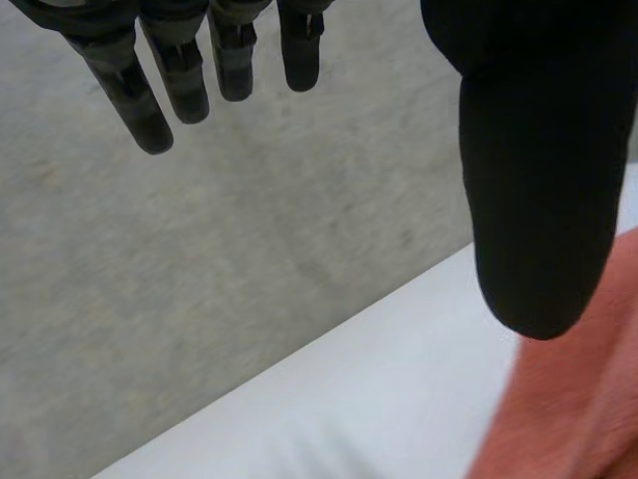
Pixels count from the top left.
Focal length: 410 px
Question: depth from camera for the point at (351, 298)
Answer in a sentence.
Answer: The depth is 69 centimeters.

Question: depth from camera for the point at (155, 456)
Answer in a sentence.
Answer: The depth is 52 centimeters.

Question: depth from camera for the point at (437, 441)
Answer in a sentence.
Answer: The depth is 31 centimeters.

Question: depth from camera for the point at (302, 120)
Answer in a sentence.
Answer: The depth is 67 centimeters.

Question: depth from camera for the point at (330, 156)
Answer in a sentence.
Answer: The depth is 69 centimeters.

Question: depth from camera for the point at (488, 361)
Answer in a sentence.
Answer: The depth is 38 centimeters.

Question: From the camera, how far is the point at (466, 320)? Answer in a sentence.
Answer: That's 47 centimeters.

Question: What's the as-the-crow-flies distance from the point at (351, 298) to the point at (488, 361)? Tell me briefly.
Answer: roughly 33 centimeters

